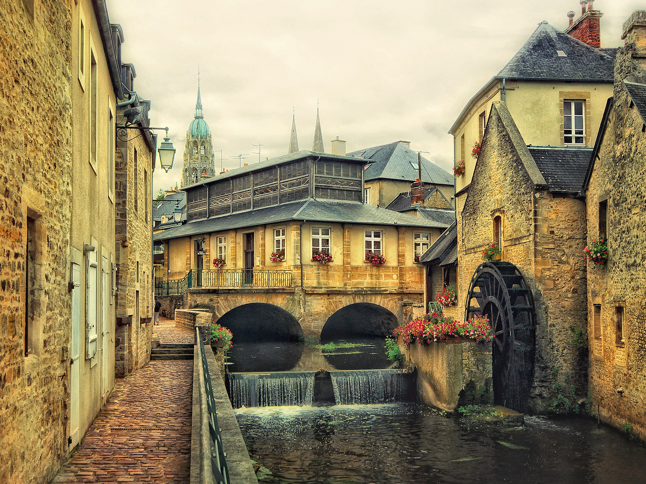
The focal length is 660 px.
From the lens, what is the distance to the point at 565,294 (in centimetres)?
1602

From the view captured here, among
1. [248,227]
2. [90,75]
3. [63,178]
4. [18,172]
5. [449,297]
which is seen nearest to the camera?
[18,172]

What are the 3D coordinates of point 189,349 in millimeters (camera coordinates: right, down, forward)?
(-3656, 2930, 17940)

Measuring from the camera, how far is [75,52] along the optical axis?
771 cm

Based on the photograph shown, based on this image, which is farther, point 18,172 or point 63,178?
point 63,178

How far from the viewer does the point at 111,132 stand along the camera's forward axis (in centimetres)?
1206

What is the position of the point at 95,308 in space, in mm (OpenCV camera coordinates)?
(-3172, 931, 9158)

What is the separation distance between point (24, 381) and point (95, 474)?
1.77 meters

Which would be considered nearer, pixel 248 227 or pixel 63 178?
pixel 63 178

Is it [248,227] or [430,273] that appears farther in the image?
[248,227]

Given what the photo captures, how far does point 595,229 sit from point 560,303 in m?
1.99

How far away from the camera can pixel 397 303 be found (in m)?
30.1

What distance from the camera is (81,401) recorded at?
7.78m

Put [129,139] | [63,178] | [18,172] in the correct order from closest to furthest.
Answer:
[18,172], [63,178], [129,139]

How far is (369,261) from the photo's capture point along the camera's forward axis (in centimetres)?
3031

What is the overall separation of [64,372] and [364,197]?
30214 millimetres

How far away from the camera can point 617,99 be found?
1439cm

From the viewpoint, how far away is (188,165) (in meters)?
76.3

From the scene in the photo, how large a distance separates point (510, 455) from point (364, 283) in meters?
17.8

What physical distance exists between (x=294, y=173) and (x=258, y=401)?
17.3 m

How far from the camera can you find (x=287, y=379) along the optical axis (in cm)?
1777

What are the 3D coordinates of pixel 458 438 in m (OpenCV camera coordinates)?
(2.90, 4.21, 14.00)

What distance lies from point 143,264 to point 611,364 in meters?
12.2
